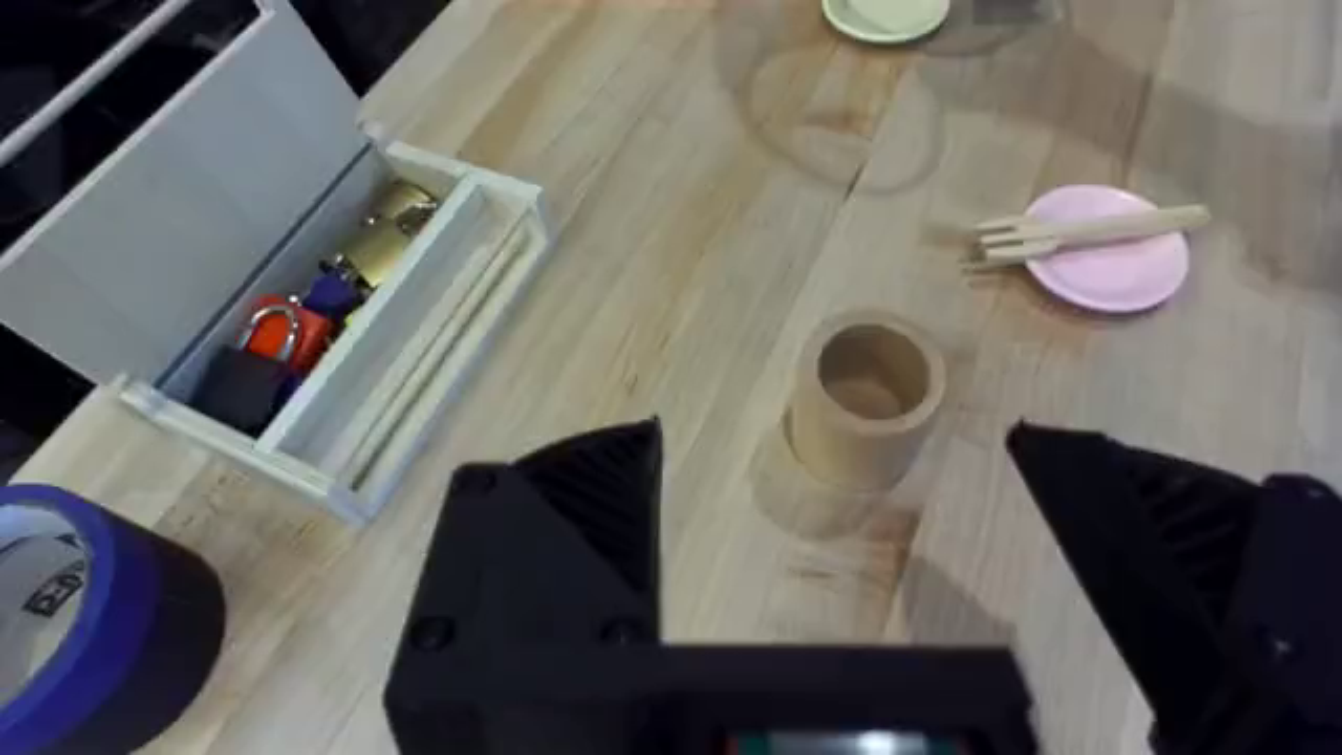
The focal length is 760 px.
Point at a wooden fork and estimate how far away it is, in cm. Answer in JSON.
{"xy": [1018, 240], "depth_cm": 37.9}
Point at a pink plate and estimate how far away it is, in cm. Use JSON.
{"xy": [1116, 275], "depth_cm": 37.8}
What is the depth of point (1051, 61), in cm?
46.2
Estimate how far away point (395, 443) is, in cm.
35.8
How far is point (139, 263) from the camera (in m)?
0.324
